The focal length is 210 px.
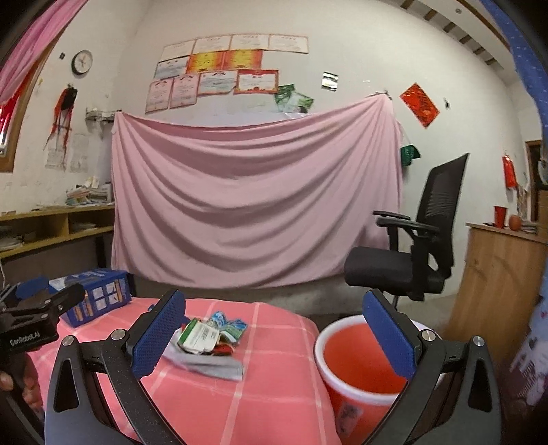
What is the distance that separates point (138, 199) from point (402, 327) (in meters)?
1.35

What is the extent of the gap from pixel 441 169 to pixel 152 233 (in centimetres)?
160.5

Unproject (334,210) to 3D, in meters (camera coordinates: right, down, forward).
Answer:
(0.352, -0.102, 1.148)

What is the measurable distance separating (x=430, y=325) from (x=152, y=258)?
1786 millimetres

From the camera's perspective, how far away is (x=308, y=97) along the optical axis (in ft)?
3.69

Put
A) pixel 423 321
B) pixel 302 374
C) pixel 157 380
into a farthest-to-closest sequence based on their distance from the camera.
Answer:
pixel 423 321 > pixel 302 374 > pixel 157 380

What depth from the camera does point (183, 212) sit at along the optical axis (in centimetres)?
112.0

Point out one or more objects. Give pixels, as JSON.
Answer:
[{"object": "wooden cabinet", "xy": [497, 291]}, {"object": "orange bin", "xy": [360, 362]}]

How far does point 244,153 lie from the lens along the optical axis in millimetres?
1104

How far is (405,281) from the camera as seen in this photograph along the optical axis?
0.60 m

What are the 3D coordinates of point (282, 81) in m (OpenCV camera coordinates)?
(0.067, -0.944, 1.110)

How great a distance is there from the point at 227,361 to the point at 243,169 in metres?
1.03

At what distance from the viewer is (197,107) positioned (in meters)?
1.12

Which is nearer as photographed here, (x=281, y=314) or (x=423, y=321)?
(x=281, y=314)

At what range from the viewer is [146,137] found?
105.3 cm

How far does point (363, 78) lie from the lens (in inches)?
43.57

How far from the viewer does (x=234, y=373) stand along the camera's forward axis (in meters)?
0.23

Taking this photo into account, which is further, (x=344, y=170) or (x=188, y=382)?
(x=344, y=170)
